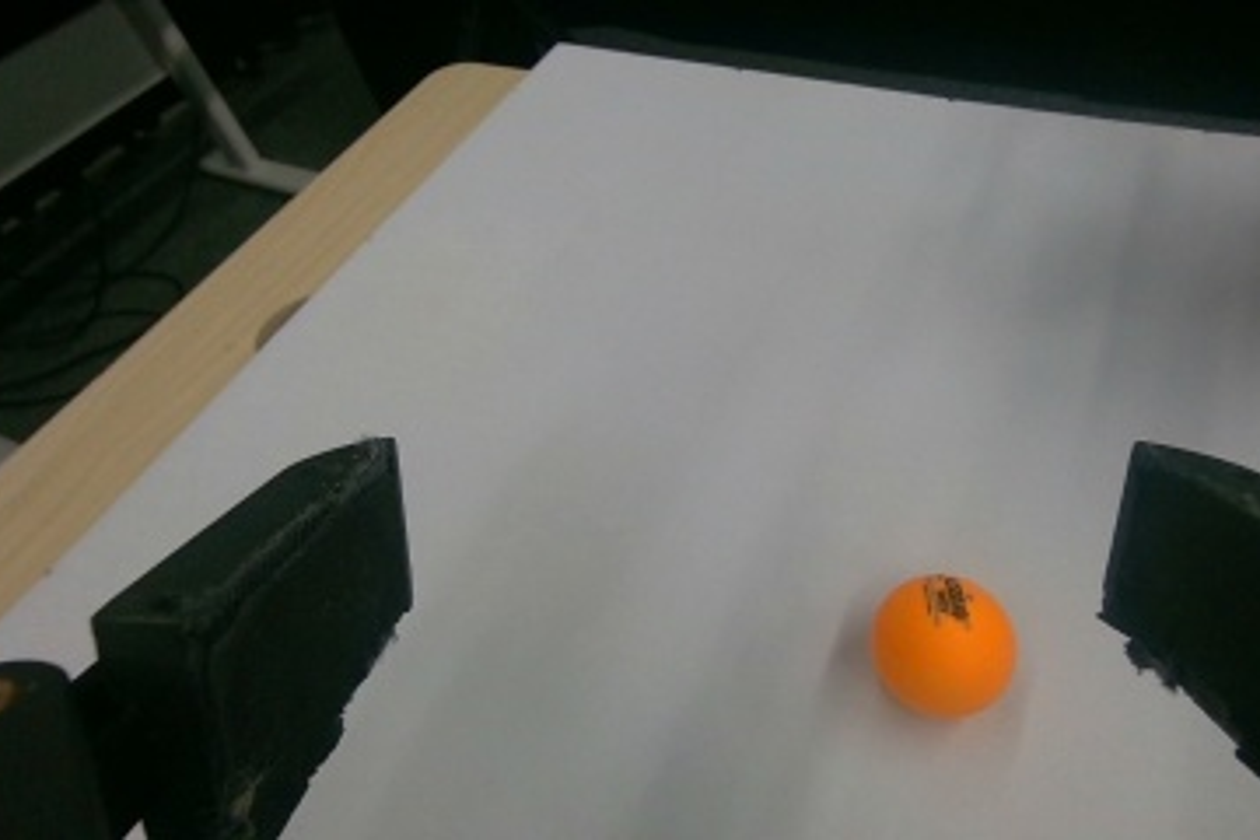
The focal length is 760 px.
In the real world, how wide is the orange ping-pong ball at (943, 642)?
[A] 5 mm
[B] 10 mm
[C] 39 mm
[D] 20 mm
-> [C]
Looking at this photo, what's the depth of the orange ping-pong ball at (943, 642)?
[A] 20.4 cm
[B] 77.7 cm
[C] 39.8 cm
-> [A]
